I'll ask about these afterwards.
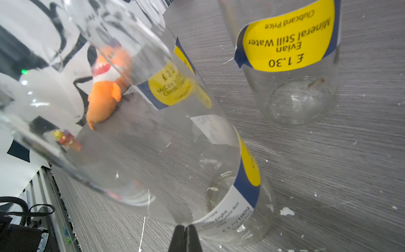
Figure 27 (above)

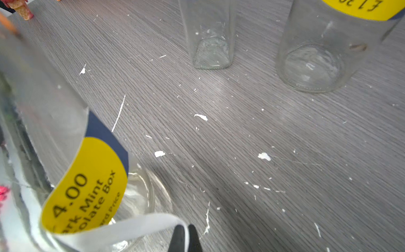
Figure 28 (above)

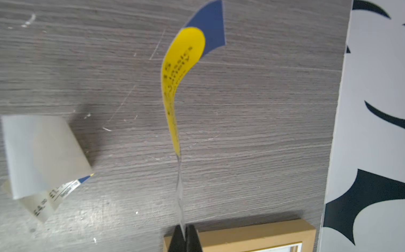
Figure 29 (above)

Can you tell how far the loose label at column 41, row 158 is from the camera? 9.6 centimeters
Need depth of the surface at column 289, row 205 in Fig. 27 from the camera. 16.2 centimeters
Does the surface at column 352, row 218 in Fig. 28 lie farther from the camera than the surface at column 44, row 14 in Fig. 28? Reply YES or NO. NO
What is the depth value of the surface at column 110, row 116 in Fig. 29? 14.6 centimeters
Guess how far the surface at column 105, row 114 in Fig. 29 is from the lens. 14.4 centimeters
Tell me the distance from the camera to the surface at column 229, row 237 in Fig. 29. 19.5 centimeters
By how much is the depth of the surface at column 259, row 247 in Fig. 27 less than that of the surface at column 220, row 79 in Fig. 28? 6.3 centimeters
